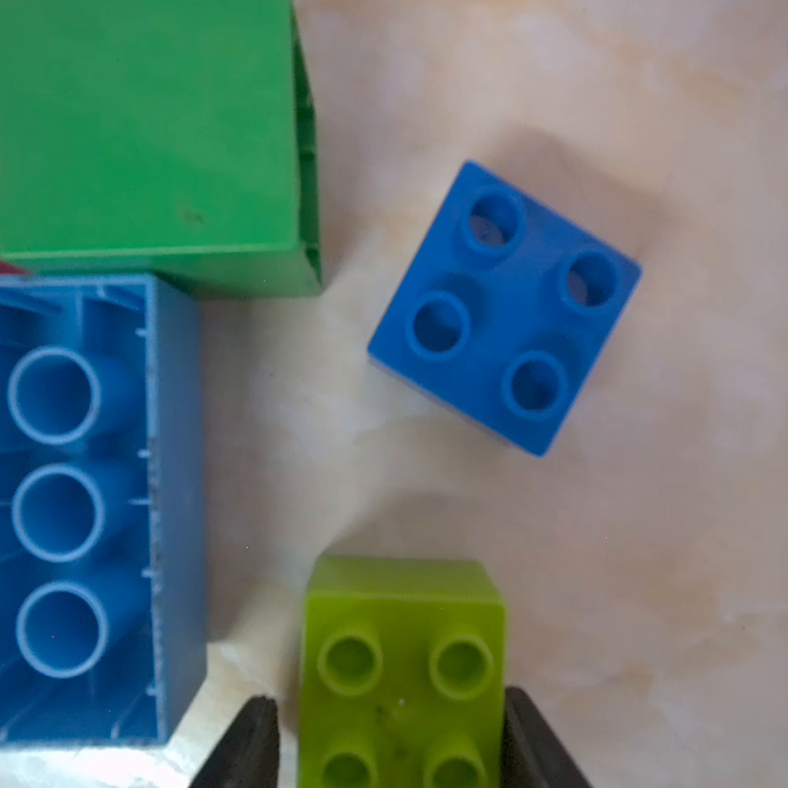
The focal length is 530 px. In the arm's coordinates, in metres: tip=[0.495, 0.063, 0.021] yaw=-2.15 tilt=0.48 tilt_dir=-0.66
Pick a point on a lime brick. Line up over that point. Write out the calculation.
Lime brick: pixel (401, 680)
Going straight down, the gripper lands at: (388, 725)
Error right in the picture ≈ 0.001 m
Error up in the picture ≈ 0.013 m
Picture right, in the arm's axes = (cos(yaw), sin(yaw)) = (cos(-2.15), sin(-2.15)) = (-0.547, -0.837)
Picture up, in the arm's axes = (-sin(yaw), cos(yaw)) = (0.837, -0.547)
Move = error right · picture right + error up · picture up = 0.001 · (-0.547, -0.837) + 0.013 · (0.837, -0.547) = (0.010, -0.008) m
Goal = tip + move = (0.495, 0.063) + (0.010, -0.008) = (0.505, 0.055) m
Length of the move = √(0.010² + (-0.008)²) = 0.013 m
Lined up to begin with (within 0.02 m)? 0.013 < 0.02, so yes
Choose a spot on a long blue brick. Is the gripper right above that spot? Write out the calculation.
Long blue brick: pixel (67, 509)
Going straight down, the gripper lands at: (388, 725)
Error right in the picture ≈ -0.049 m
Error up in the picture ≈ 0.037 m
Picture right, in the arm's axes = (cos(yaw), sin(yaw)) = (cos(-2.15), sin(-2.15)) = (-0.547, -0.837)
Picture up, in the arm's axes = (-sin(yaw), cos(yaw)) = (0.837, -0.547)
Move = error right · picture right + error up · picture up = -0.049 · (-0.547, -0.837) + 0.037 · (0.837, -0.547) = (0.058, 0.021) m
Goal = tip + move = (0.495, 0.063) + (0.058, 0.021) = (0.553, 0.084) m
Length of the move = √(0.058² + 0.021²) = 0.062 m
Lined up (within 0.02 m)? 0.062 ≥ 0.02, so no
